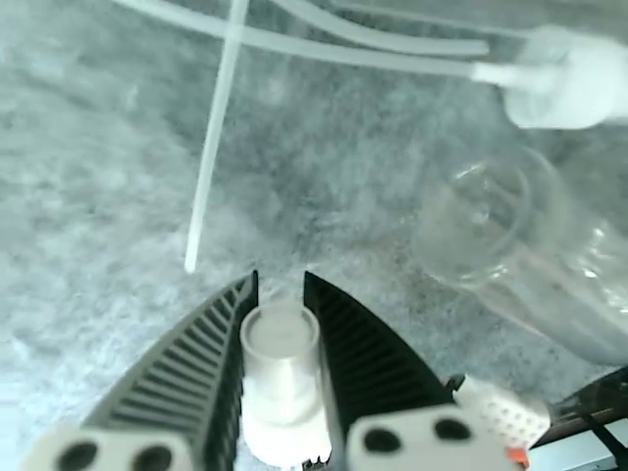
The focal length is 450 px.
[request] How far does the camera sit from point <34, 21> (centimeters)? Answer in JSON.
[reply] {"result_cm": 10}
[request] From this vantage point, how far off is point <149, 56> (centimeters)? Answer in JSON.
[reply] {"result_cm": 10}
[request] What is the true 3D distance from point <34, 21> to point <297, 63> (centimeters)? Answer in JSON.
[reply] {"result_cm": 6}
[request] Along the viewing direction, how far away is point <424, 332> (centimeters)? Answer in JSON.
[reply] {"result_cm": 19}
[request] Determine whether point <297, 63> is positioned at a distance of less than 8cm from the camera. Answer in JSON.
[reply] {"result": false}
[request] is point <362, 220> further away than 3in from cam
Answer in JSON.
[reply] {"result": true}
